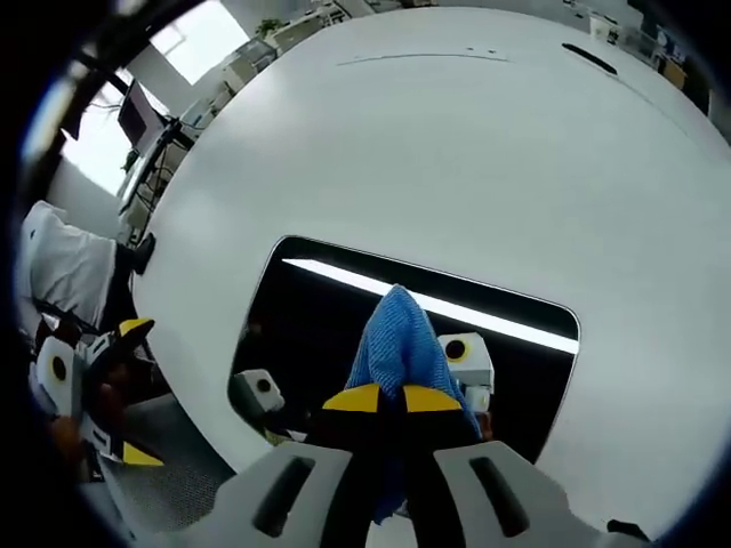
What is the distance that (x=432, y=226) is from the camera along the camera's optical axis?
0.155 meters

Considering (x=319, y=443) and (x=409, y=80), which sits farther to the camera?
(x=409, y=80)

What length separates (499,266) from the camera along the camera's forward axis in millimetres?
134

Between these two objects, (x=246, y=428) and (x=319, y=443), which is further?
(x=246, y=428)

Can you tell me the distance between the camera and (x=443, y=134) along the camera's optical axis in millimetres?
179

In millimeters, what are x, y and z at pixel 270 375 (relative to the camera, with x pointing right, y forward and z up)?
(-80, 155, -73)

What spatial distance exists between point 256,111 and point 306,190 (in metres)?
0.316

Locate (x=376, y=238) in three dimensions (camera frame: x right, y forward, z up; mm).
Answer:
(-1, 165, 27)

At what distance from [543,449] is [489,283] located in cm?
11.3

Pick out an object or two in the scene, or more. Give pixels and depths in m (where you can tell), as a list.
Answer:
- blue cleaning cloth (396, 337): 0.103 m
- round white table (458, 147): 0.170 m
- dark rectangular mirror (313, 325)

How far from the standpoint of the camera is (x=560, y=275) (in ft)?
0.394

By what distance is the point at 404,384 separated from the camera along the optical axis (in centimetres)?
9.8

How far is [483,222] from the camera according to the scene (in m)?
0.146

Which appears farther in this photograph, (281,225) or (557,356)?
(281,225)

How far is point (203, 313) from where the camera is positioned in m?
0.204

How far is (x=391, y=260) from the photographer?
6.08 inches

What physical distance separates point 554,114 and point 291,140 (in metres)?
0.300

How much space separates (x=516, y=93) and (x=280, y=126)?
30.6 centimetres
